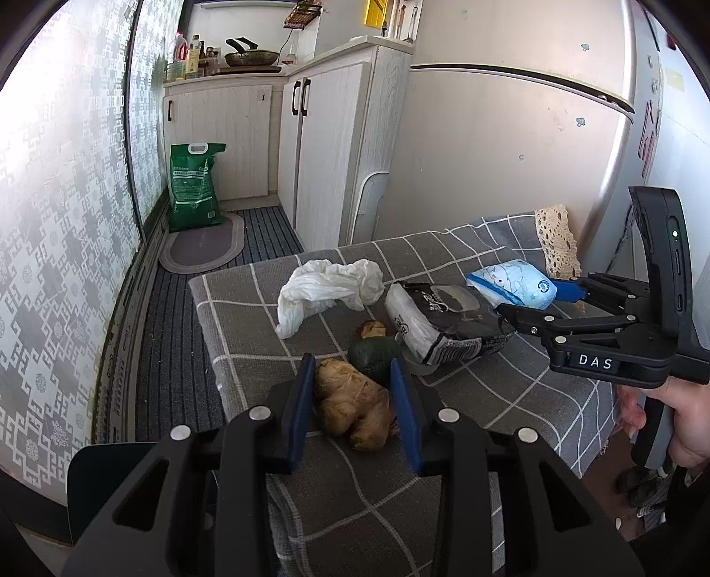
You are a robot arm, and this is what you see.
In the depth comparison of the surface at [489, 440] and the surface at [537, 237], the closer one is the surface at [489, 440].
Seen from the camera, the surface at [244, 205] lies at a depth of 50.1 inches.
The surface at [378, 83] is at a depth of 16.1 inches.
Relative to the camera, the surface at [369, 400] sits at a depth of 4.1 inches.
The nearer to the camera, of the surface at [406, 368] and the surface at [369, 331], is the surface at [406, 368].
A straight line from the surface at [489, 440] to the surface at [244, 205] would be 56.5 inches long.
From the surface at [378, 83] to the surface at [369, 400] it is 21.5 inches.
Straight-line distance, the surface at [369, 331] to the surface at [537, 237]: 8.3 inches.
